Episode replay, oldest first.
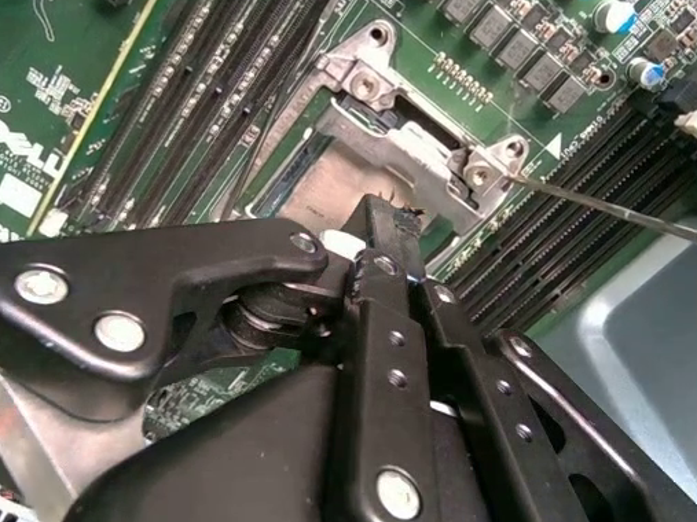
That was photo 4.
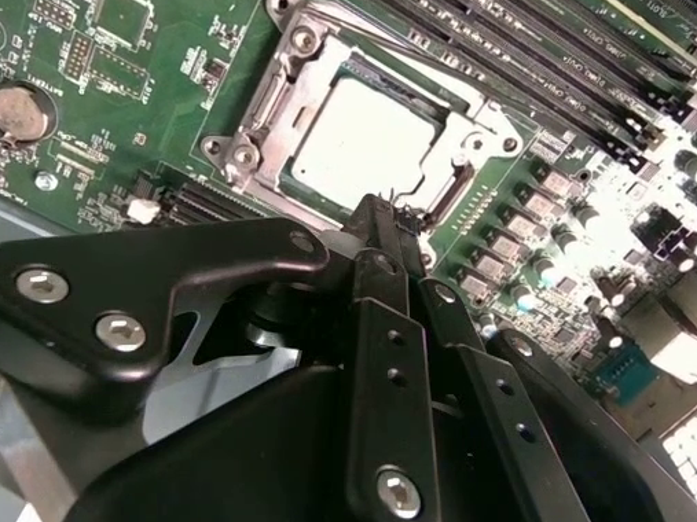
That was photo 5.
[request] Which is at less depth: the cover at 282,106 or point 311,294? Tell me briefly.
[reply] The closer one is point 311,294.
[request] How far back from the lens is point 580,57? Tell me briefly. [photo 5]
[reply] About 0.182 metres from the camera.
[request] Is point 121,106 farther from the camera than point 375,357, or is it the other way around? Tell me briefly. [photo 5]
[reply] Point 121,106 is the more distant one.
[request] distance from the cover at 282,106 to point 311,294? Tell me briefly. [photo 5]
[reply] Around 0.099 metres, point to point.
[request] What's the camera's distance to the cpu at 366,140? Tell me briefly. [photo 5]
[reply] 0.192 metres, roughly.
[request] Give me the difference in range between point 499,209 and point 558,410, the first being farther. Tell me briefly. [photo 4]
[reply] 0.078 metres farther.
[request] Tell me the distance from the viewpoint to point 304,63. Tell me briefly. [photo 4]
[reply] I'd say 0.161 metres.
